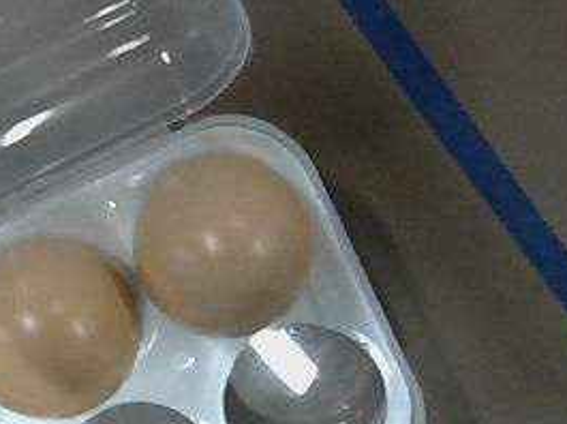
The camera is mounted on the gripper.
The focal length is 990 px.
Determine whether point (473, 420) is positioned farther from the camera than the egg tray seen at (178, 367). Yes or no?
Answer:
Yes.
What's the spatial distance between point (292, 283) and the egg tray seen at (178, 367)? Report lengths in centimeters. Just the number.
Answer:
4.3
Along the viewing direction, how far away is point (279, 392)? Report lengths in centimeters. Just the number.
Answer:
26.7
Which sits in front relative to the camera, point (544, 403) or point (292, 283)?
Answer:
point (292, 283)
